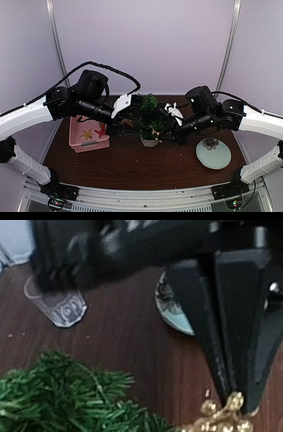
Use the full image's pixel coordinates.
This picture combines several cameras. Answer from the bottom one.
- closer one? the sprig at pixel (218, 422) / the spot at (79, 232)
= spot at (79, 232)
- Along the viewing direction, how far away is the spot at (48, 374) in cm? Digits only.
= 22.2
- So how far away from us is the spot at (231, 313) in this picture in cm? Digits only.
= 14.7
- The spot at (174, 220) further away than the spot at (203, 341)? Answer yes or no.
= no
